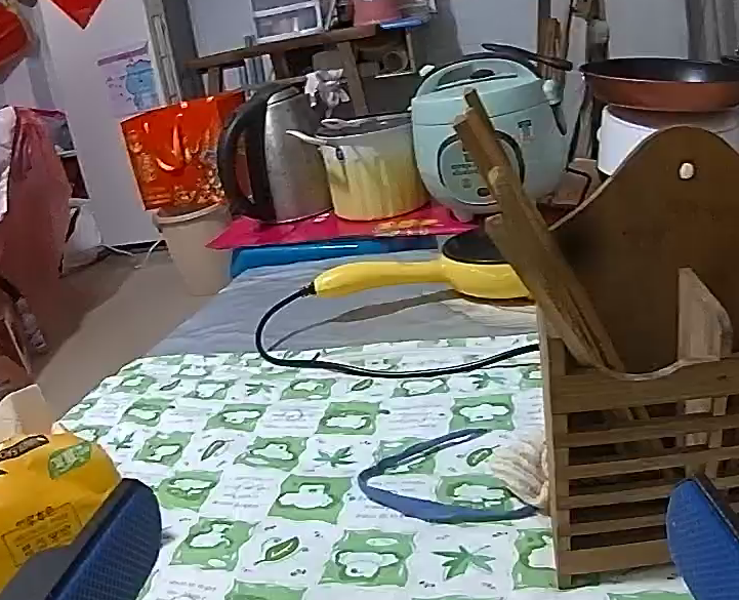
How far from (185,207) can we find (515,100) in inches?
56.22

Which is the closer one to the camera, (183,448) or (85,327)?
(183,448)

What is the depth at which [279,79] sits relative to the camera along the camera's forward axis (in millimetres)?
2077

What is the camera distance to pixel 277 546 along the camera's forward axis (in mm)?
325

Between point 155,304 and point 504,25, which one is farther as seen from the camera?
point 504,25

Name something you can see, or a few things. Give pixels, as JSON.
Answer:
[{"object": "blue band", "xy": [443, 481]}]

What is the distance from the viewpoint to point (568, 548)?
0.853ft

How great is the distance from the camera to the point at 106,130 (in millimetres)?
2348

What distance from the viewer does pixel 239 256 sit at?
0.989m

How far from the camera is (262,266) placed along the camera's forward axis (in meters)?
0.973

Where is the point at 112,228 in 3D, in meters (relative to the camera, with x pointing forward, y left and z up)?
(2.582, 1.125, 0.312)

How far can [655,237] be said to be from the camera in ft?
0.853

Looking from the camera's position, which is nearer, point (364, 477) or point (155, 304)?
point (364, 477)

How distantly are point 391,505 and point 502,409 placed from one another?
0.394 ft

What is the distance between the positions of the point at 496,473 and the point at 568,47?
2150 millimetres

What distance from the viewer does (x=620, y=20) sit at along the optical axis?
1928 millimetres

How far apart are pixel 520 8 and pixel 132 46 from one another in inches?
57.83

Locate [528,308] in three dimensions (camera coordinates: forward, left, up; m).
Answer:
(0.600, -0.154, -0.008)
